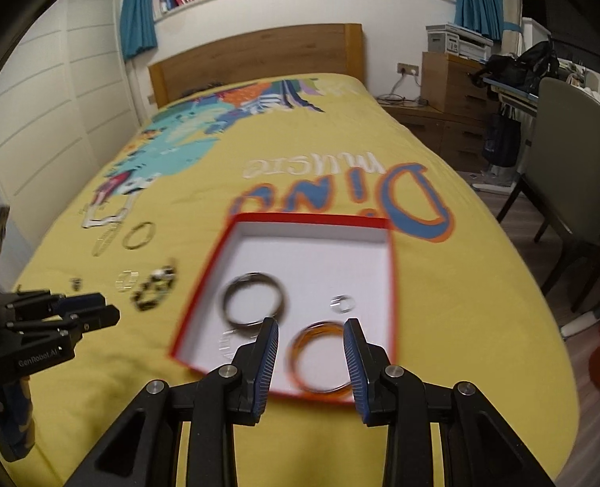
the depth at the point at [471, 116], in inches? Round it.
about 46 inches
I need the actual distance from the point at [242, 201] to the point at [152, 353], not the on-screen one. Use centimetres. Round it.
about 28 centimetres
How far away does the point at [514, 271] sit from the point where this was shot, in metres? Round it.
about 0.25 metres
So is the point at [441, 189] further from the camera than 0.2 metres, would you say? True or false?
true
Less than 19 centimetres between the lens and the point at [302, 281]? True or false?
false
